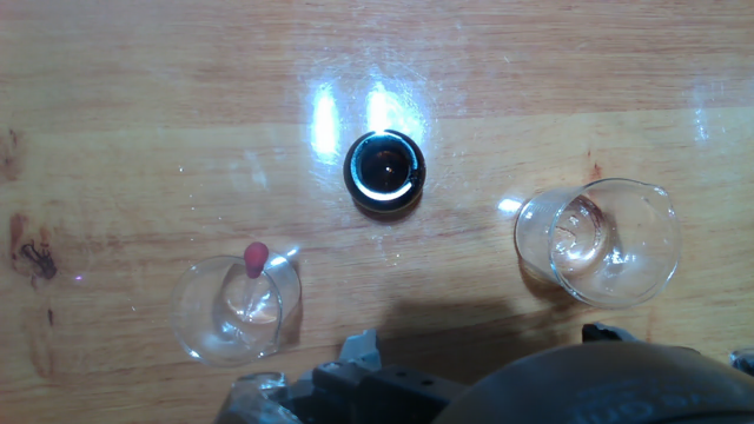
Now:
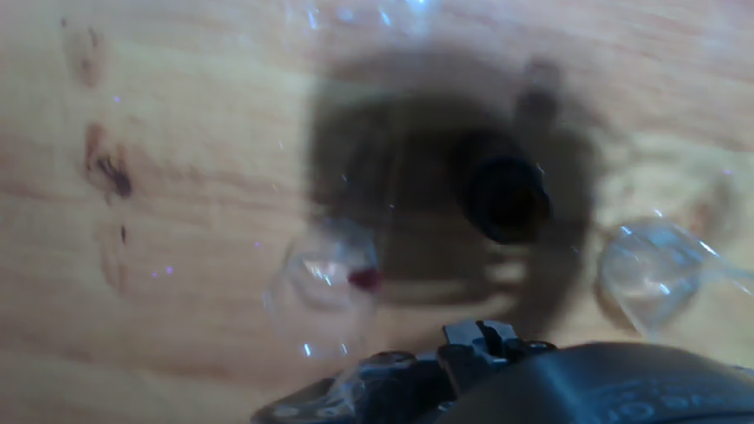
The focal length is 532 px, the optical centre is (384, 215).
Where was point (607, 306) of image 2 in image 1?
[539, 291]
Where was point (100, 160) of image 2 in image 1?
[24, 247]
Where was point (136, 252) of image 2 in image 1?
[63, 335]
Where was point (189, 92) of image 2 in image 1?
[101, 165]
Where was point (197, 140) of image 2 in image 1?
[113, 208]
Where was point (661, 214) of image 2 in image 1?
[556, 187]
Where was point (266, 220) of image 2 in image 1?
[188, 273]
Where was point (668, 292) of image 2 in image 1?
[592, 262]
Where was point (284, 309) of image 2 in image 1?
[219, 366]
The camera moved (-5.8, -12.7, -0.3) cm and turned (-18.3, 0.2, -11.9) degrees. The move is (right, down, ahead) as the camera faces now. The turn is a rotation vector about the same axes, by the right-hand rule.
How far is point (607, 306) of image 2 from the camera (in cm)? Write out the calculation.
Same point in image 1: (539, 291)
Lens distortion: small
With the camera's turn undone = (539, 291) rotated by (18.3, -0.2, 11.9) degrees = (535, 151)
Disparity in y = 151 - 306 = -155 px
Pixels from centre = 151 - 215 = -64 px
Depth = (focal length · move down - pixels from centre · move ahead) / disparity = (532 · (-12.7) - (-64) · (-0.3)) / (-155) = (-6756.4 - 19.2) / (-155) = -6775.6 / (-155) = 43.7 cm
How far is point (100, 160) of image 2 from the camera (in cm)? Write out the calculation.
Same point in image 1: (24, 247)
Lens distortion: small
With the camera's turn undone = (24, 247) rotated by (18.3, -0.2, 11.9) degrees = (20, -7)
Disparity in y = -7 - 160 = -167 px
Pixels from centre = -7 - 215 = -222 px
Depth = (focal length · move down - pixels from centre · move ahead) / disparity = (532 · (-12.7) - (-222) · (-0.3)) / (-167) = (-6756.4 - 66.6) / (-167) = -6823 / (-167) = 40.9 cm
